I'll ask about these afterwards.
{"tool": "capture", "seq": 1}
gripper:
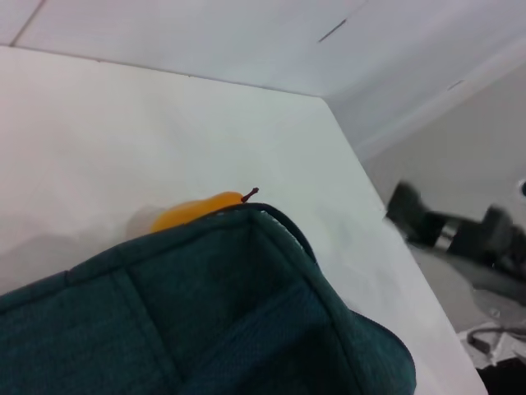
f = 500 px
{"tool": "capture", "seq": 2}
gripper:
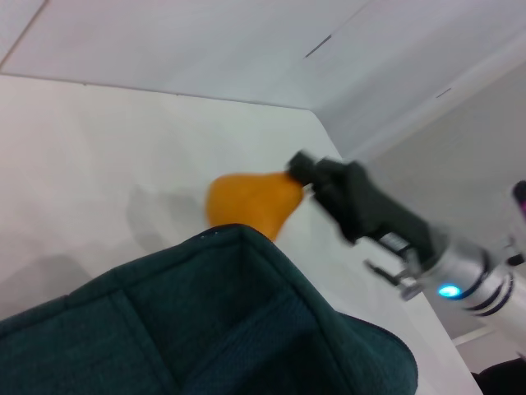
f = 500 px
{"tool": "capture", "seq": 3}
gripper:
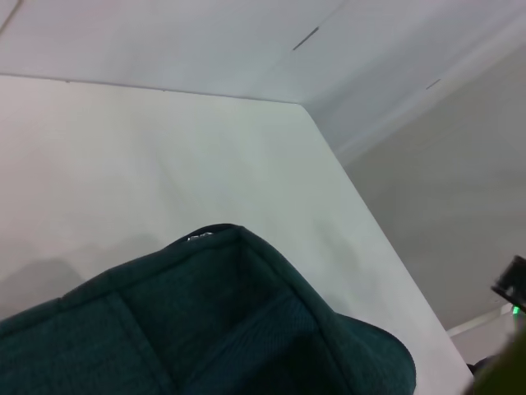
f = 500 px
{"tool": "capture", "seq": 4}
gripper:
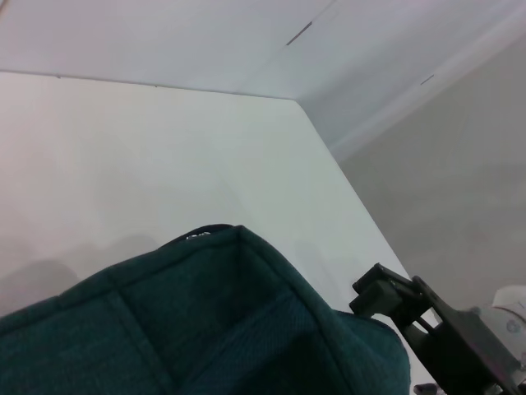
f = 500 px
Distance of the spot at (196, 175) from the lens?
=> 556 millimeters.
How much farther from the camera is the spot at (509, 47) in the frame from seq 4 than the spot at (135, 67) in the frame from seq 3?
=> 803 millimeters.
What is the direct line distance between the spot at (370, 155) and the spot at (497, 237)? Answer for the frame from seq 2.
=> 419 millimeters.
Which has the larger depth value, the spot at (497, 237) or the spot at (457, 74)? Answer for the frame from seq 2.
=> The spot at (497, 237).
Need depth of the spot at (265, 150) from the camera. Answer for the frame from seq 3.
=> 711 millimeters.
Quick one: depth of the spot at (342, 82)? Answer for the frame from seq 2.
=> 833 millimeters.
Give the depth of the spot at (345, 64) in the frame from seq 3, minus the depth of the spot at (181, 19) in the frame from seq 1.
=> 338 millimeters.
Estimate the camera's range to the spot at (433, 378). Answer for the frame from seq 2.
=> 736 millimeters.
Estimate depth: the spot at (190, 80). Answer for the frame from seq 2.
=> 583 millimeters.
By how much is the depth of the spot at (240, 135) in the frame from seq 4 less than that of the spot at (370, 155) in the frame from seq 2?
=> 801 millimeters.
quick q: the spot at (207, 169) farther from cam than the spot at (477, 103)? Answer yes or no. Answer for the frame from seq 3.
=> No.
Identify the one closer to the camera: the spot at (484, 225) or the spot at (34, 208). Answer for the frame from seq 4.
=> The spot at (34, 208).
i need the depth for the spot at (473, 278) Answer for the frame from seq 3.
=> 1481 millimeters.
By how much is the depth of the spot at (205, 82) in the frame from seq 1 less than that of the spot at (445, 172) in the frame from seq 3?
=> 831 millimeters.
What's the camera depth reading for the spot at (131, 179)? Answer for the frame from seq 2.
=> 474 millimeters.
